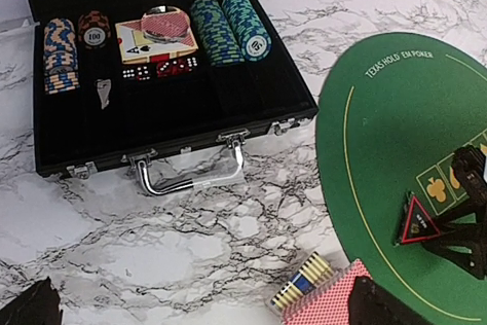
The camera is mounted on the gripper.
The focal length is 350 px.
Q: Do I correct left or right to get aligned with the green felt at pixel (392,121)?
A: right
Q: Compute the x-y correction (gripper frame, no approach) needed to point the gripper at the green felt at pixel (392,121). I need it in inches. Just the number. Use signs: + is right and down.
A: 9.7, 3.0
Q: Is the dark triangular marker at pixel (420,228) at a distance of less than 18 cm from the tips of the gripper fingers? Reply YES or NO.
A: NO
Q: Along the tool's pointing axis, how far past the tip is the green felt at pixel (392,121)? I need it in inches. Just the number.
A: 11.9
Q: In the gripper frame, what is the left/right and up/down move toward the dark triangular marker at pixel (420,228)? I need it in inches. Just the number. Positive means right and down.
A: 9.6, 6.0
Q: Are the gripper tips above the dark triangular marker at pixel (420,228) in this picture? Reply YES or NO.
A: NO
